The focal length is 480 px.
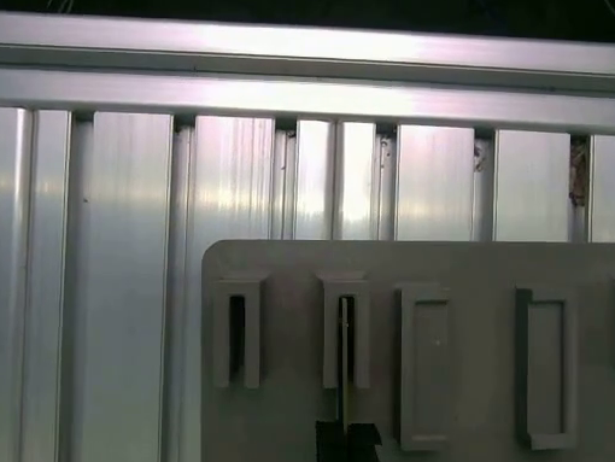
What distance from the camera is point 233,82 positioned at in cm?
19.1

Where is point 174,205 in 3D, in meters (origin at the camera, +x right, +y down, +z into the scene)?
(-0.052, -0.010, 0.190)

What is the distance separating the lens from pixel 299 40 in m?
0.19

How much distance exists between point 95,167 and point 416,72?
0.434 feet

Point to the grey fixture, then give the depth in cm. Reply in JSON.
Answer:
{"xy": [472, 274], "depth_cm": 18.0}

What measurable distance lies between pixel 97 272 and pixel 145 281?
1.9 centimetres

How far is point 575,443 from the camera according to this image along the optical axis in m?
0.17

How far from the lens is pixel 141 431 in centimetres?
18.1

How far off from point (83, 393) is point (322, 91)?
0.496 feet

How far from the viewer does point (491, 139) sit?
195 millimetres

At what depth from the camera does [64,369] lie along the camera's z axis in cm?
18.4

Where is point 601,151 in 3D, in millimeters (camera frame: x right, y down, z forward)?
(120, -32, 194)

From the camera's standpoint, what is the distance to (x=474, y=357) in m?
0.18

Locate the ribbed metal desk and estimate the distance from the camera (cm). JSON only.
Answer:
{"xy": [111, 323], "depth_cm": 18.5}

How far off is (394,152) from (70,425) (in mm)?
167

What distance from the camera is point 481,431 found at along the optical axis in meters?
0.18

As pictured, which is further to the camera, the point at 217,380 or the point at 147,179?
the point at 147,179

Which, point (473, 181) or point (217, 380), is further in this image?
point (473, 181)
